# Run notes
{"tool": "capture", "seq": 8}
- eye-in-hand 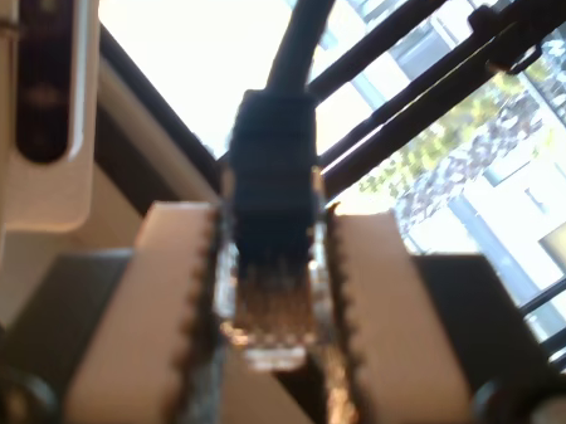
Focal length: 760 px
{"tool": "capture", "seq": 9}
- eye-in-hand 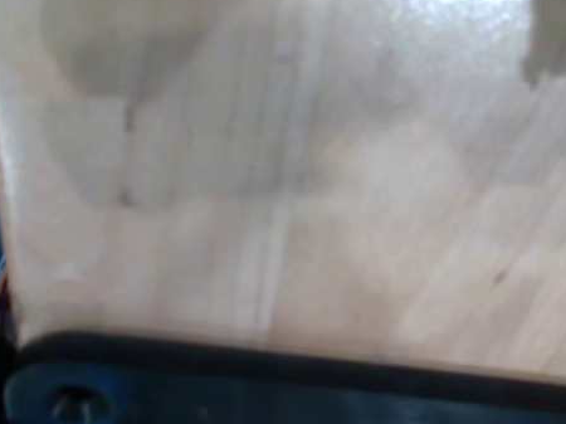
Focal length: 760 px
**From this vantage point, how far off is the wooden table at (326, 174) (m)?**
About 0.12 metres.

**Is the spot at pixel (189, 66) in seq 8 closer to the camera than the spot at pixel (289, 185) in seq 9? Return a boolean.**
False

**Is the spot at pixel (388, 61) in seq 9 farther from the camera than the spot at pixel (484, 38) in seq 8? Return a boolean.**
False

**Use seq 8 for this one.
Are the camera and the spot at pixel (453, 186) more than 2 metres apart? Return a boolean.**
True

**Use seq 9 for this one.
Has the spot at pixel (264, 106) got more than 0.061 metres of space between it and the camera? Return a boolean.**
True

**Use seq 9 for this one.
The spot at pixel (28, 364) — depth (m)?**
About 0.14 metres.

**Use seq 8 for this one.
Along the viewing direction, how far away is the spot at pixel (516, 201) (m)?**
About 3.48 metres.

